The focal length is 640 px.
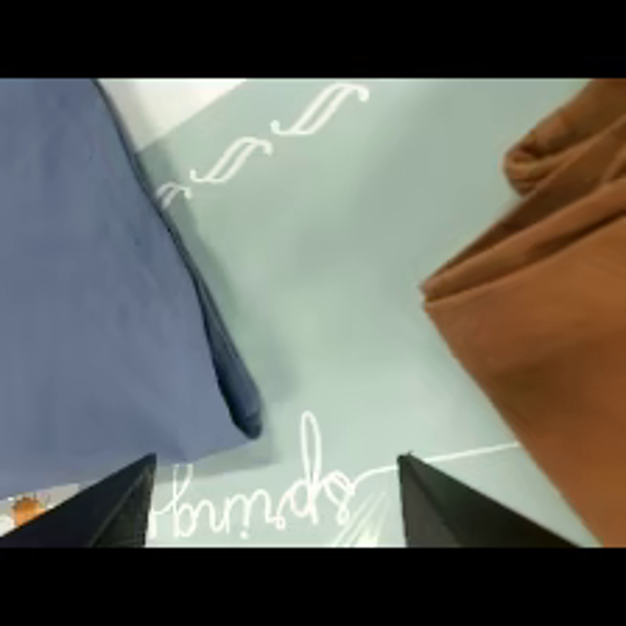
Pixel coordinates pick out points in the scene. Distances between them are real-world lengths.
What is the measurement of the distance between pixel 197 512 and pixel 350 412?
9.7cm

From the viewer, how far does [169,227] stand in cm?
24.6

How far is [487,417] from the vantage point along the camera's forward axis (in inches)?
8.14

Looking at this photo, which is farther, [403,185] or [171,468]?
[171,468]

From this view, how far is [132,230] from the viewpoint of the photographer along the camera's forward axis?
0.252 meters

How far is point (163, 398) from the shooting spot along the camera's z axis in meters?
0.273

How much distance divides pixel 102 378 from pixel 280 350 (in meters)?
0.096

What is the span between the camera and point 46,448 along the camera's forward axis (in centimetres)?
32.5

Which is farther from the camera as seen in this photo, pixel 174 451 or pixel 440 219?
pixel 174 451

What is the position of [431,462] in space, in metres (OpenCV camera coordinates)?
(0.055, 0.040, 0.222)

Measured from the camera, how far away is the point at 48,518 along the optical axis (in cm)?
14.4

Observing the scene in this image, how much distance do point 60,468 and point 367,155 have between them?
0.715 feet

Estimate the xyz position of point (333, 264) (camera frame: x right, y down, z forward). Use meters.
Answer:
(0.021, -0.028, 0.216)

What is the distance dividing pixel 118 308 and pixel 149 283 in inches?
0.86

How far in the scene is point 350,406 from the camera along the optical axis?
9.06 inches

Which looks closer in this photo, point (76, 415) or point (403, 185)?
point (403, 185)

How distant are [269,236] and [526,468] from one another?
0.116m

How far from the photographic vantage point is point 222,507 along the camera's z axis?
0.277 meters

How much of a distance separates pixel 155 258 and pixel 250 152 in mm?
58

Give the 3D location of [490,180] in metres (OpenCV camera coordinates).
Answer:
(0.063, -0.048, 0.184)

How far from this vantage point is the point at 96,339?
0.924 ft
